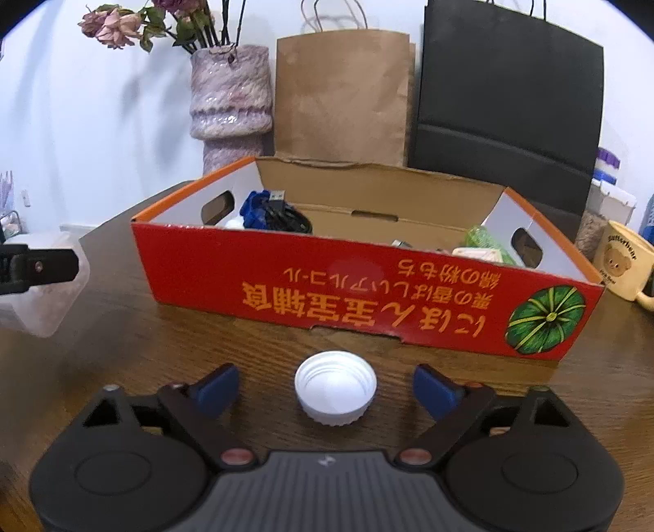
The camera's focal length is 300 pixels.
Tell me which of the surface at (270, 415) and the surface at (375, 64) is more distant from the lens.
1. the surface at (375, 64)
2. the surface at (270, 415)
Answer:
1.
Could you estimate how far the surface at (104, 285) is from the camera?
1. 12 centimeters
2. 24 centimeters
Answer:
2.
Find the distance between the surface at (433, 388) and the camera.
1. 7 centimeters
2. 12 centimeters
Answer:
2.
